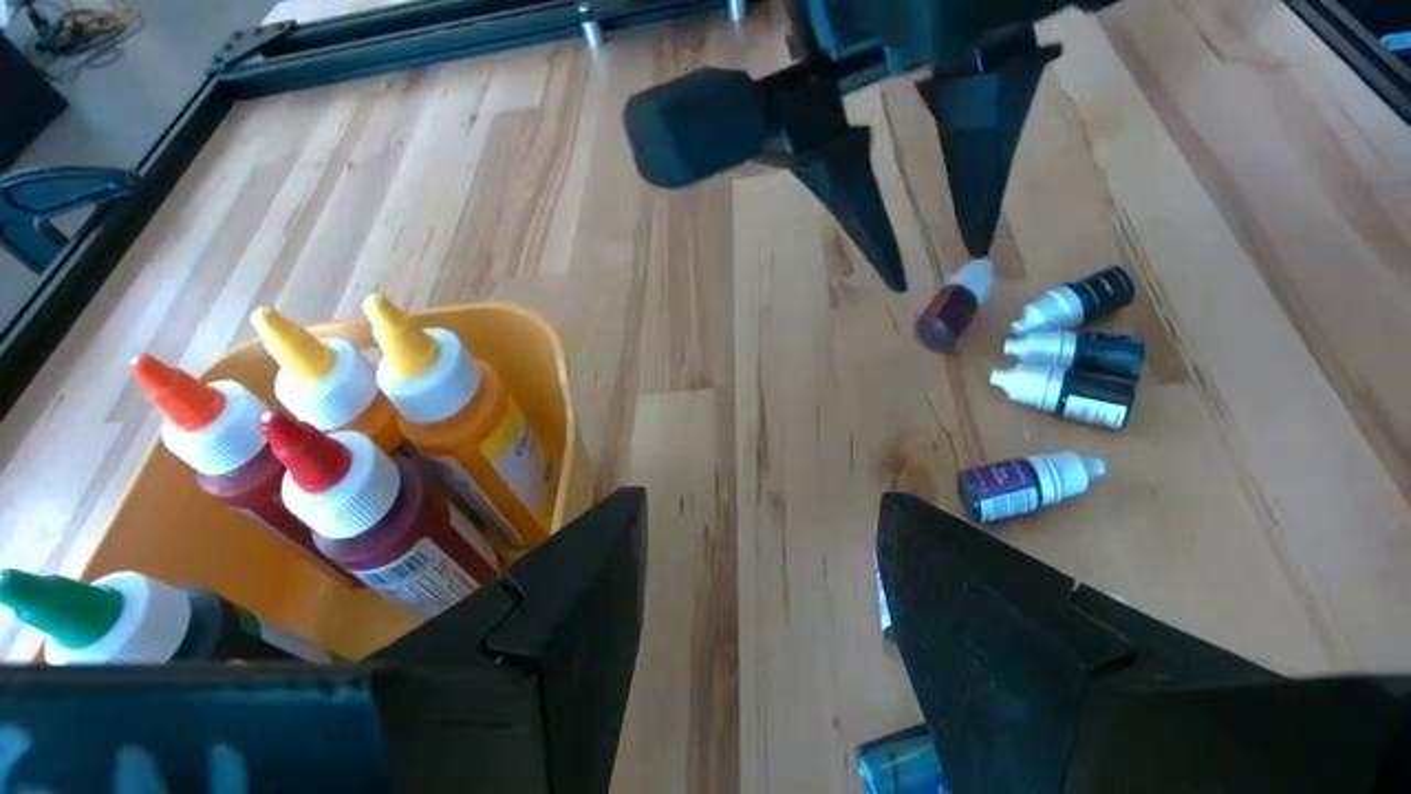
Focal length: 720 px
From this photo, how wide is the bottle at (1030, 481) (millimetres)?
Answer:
18 millimetres.
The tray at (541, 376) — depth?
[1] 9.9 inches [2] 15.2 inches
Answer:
1
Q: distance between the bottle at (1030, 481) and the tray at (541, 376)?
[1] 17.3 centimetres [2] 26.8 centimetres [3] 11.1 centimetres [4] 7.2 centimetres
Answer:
1
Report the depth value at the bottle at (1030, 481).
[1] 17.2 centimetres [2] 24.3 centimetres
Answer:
2
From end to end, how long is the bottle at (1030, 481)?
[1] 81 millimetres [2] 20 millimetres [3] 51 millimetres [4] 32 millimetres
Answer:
3
